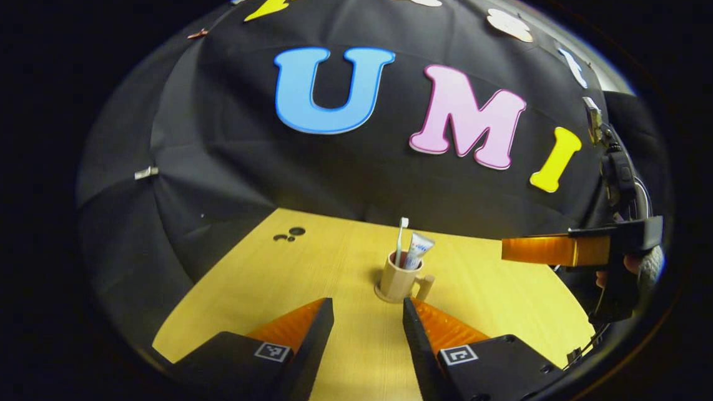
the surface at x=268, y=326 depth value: 91 millimetres
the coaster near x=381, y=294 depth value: 404 millimetres
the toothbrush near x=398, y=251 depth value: 403 millimetres
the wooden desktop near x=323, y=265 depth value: 484 millimetres
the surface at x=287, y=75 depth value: 449 millimetres
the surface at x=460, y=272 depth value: 507 millimetres
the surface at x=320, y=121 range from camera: 518 millimetres
